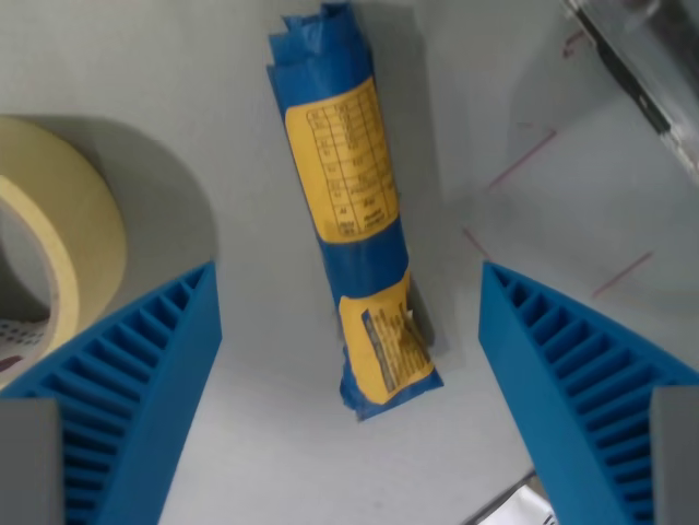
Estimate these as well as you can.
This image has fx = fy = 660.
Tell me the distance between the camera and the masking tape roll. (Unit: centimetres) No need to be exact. The camera's distance to the masking tape roll comes out to 22 cm.
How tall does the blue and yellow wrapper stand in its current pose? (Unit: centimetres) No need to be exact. The blue and yellow wrapper stands 3 cm high.
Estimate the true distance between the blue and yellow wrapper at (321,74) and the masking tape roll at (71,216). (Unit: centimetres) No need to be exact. Taking depth into account, the blue and yellow wrapper at (321,74) and the masking tape roll at (71,216) are 10 cm apart.
